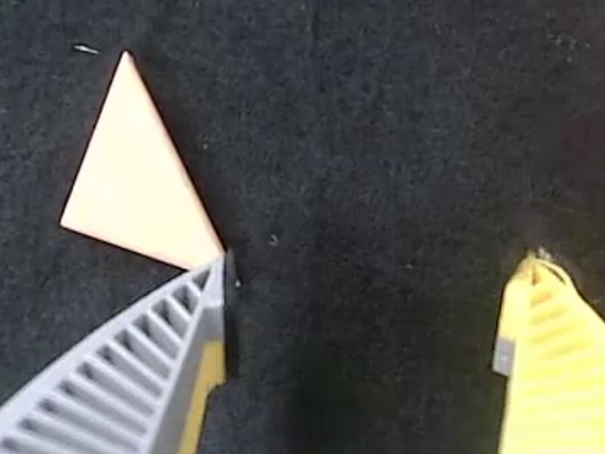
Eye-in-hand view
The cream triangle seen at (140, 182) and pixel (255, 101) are 3 centimetres apart.
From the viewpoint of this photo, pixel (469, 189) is 15 centimetres away.
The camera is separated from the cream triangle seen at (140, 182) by 14 centimetres.
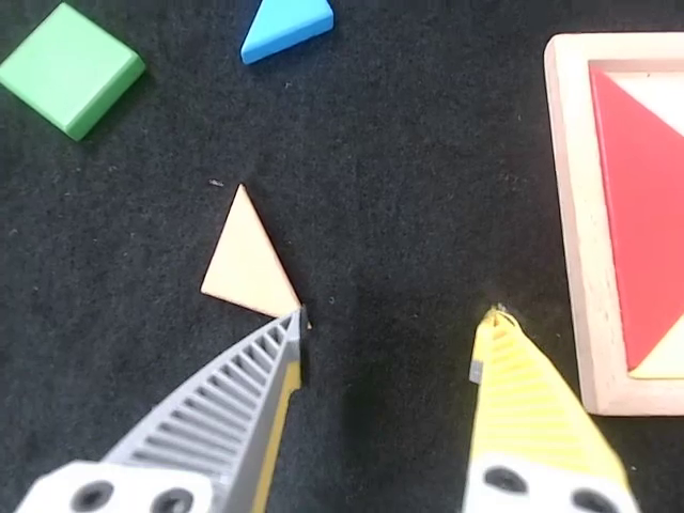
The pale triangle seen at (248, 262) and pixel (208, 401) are 6 centimetres apart.
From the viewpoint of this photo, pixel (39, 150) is 16 centimetres away.
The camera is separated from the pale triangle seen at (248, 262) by 14 centimetres.
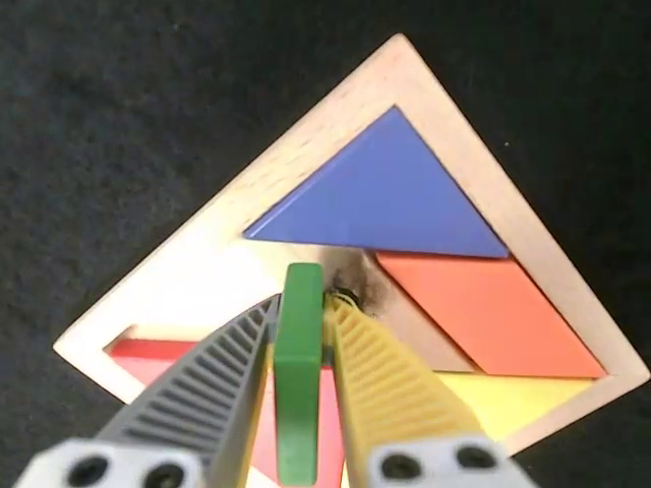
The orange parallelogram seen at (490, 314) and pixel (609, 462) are 7 centimetres apart.
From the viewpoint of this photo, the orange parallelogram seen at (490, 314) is 12 centimetres away.
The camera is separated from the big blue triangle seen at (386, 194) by 11 centimetres.
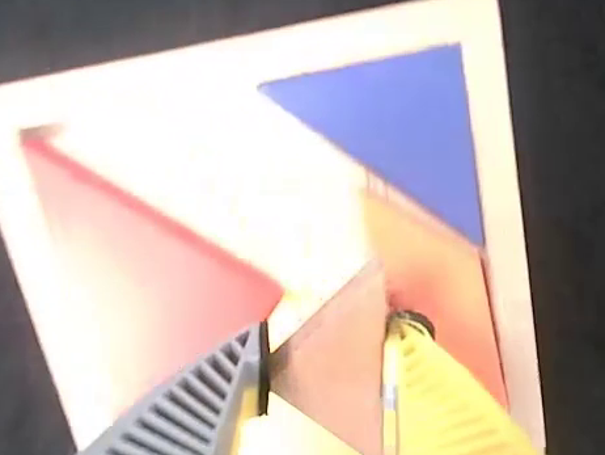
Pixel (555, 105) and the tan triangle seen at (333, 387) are 8 centimetres apart.
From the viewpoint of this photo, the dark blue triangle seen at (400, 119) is 13 centimetres away.
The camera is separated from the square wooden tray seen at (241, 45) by 13 centimetres.
